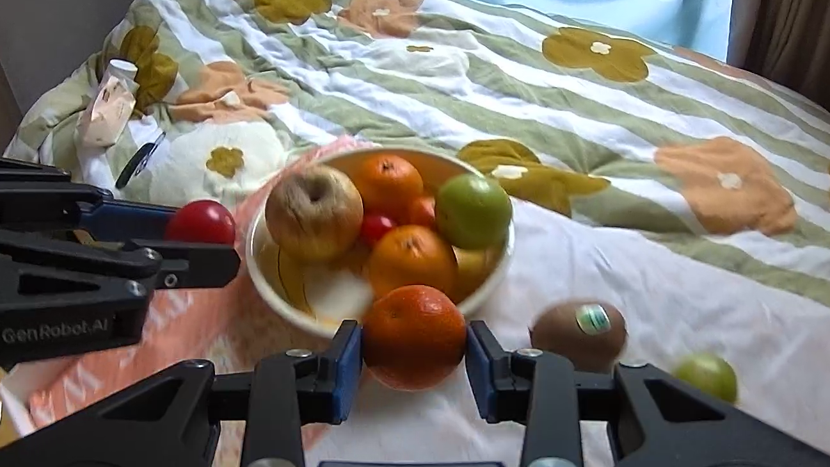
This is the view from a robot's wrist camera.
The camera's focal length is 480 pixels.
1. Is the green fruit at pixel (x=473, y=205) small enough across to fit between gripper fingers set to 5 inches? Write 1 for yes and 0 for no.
1
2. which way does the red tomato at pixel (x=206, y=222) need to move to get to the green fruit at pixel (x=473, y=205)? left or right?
right
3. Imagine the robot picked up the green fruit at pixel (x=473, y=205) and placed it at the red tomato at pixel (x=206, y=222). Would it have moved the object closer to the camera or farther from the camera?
closer
